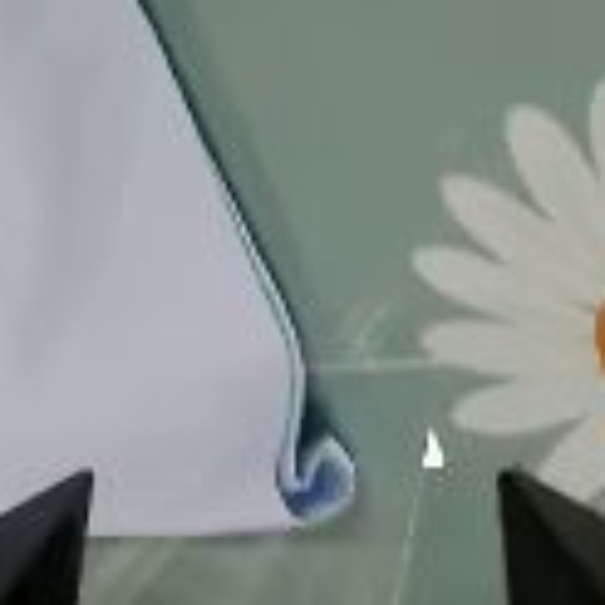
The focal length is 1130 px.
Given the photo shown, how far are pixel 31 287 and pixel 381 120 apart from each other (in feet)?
0.42

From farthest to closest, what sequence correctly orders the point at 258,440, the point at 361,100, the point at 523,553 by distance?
the point at 258,440
the point at 361,100
the point at 523,553

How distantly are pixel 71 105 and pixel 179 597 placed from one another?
16.4 cm

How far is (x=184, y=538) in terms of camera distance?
0.34 m

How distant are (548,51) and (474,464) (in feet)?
0.34

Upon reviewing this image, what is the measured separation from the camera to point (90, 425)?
33.6cm

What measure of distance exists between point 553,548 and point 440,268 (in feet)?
0.30

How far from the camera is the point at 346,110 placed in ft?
0.79

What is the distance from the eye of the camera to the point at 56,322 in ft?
1.05

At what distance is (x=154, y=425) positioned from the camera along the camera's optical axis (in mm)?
322

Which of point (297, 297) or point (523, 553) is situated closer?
point (523, 553)

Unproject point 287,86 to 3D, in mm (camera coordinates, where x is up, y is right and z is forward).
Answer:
(47, -3, 246)

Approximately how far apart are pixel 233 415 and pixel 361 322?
0.05 metres

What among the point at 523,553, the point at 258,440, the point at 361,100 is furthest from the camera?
the point at 258,440

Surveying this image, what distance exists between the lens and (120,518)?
0.35 metres

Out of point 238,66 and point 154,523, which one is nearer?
point 238,66

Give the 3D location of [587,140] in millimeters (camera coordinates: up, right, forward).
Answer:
(31, 55, 218)

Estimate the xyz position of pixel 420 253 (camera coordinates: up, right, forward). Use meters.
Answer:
(0.011, 0.026, 0.249)

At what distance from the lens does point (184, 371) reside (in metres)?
0.30

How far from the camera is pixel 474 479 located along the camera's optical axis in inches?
10.76

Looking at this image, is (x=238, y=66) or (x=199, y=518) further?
(x=199, y=518)

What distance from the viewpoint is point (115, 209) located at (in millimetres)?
286

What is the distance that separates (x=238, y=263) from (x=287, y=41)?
0.195 feet
